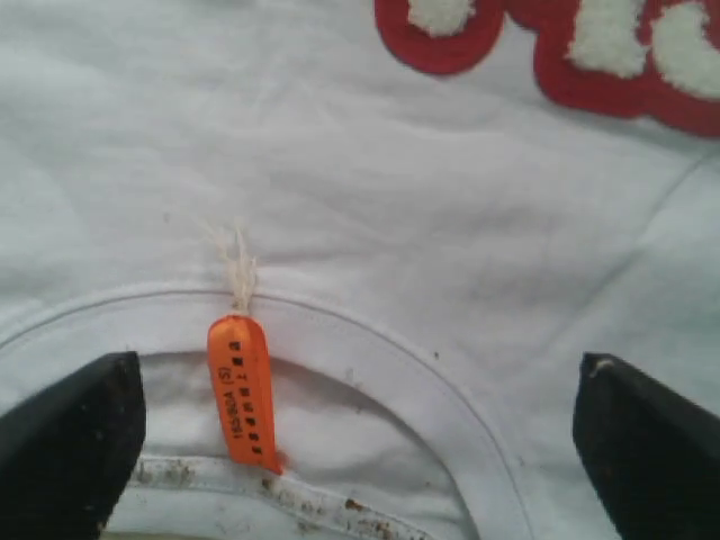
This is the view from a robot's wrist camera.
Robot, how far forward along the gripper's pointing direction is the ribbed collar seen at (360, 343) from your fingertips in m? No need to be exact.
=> 0.05 m
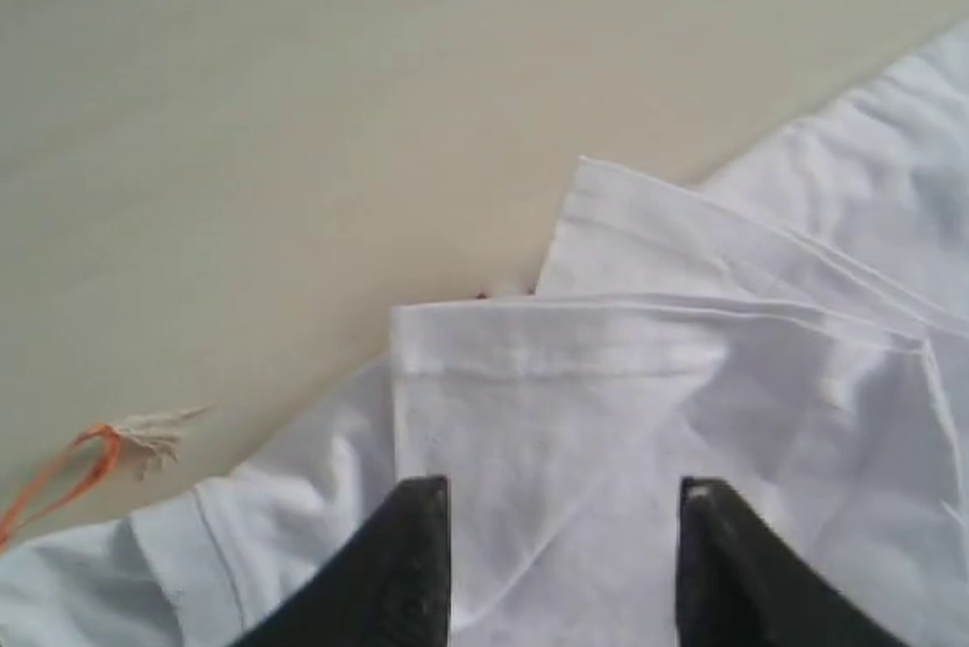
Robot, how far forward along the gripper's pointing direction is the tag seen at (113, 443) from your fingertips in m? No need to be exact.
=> 0.14 m
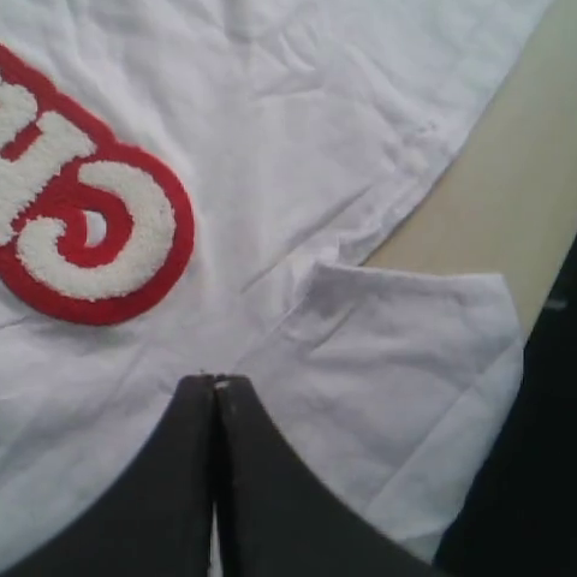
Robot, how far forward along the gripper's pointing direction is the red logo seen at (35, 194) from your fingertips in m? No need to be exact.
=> 0.16 m
